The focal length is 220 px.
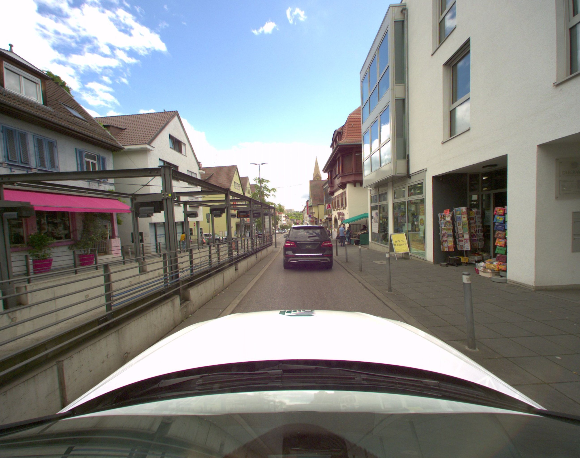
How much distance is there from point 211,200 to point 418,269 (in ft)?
27.9

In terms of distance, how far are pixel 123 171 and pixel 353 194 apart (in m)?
18.7

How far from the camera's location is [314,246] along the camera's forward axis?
308 inches

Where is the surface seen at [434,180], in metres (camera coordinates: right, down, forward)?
(4.94, -1.63, 7.63)

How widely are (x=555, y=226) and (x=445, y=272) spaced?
8.27 feet

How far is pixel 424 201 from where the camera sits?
8.03 meters

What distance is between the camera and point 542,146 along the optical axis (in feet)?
14.5

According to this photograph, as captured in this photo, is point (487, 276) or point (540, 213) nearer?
point (540, 213)

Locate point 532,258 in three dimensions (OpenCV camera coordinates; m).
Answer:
(4.96, 0.63, 4.52)

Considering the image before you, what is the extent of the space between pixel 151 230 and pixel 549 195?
21.4 meters

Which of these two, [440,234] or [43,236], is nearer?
[440,234]

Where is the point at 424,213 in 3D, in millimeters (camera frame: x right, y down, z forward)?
(4860, -508, 8071)

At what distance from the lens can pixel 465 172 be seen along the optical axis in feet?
24.8

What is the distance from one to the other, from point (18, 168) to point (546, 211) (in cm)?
1797

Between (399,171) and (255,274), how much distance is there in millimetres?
7226

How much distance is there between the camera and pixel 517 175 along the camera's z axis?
4.74m

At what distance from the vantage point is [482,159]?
5546mm

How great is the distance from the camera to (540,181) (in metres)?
4.42

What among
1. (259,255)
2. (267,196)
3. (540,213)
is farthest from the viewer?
(267,196)

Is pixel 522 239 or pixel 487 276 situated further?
pixel 487 276

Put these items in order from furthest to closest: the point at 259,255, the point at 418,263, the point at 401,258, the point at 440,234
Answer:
1. the point at 259,255
2. the point at 401,258
3. the point at 418,263
4. the point at 440,234

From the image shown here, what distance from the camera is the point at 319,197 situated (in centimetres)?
5717

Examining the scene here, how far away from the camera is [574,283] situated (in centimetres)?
450
